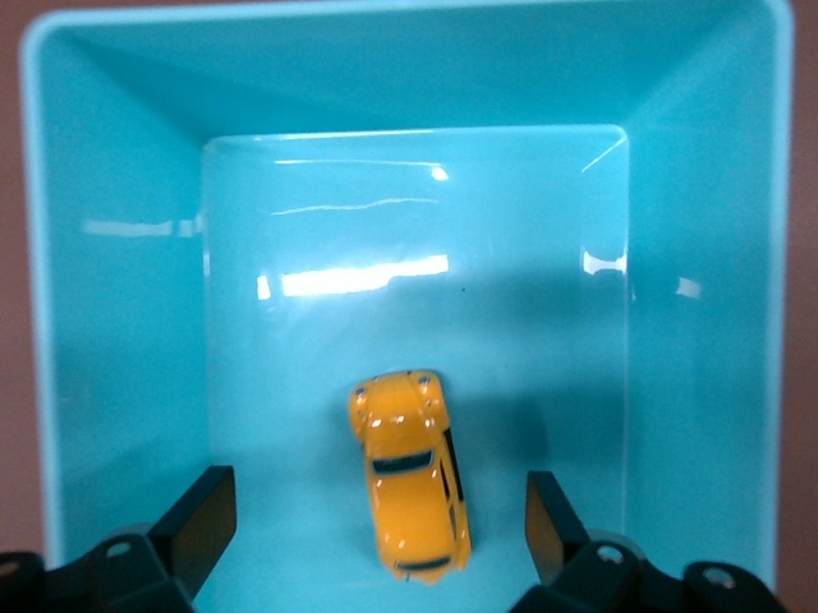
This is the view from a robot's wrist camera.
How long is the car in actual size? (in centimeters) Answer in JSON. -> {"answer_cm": 10.4}
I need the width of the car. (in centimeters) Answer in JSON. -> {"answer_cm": 4.3}
